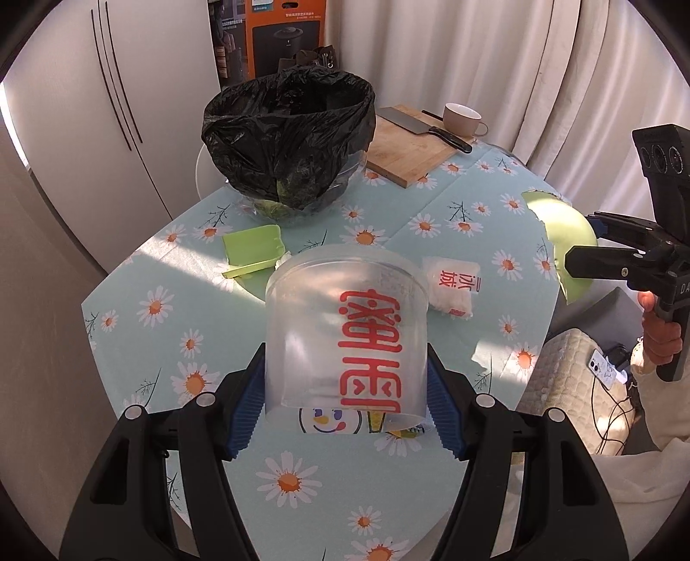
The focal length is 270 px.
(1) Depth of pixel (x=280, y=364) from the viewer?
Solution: 7.9 centimetres
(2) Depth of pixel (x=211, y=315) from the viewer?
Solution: 31.1 centimetres
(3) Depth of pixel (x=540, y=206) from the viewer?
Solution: 12.3 centimetres
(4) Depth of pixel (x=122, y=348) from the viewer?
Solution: 27.1 centimetres
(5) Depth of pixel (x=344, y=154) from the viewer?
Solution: 28.6 centimetres
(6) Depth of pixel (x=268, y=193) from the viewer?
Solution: 30.3 centimetres
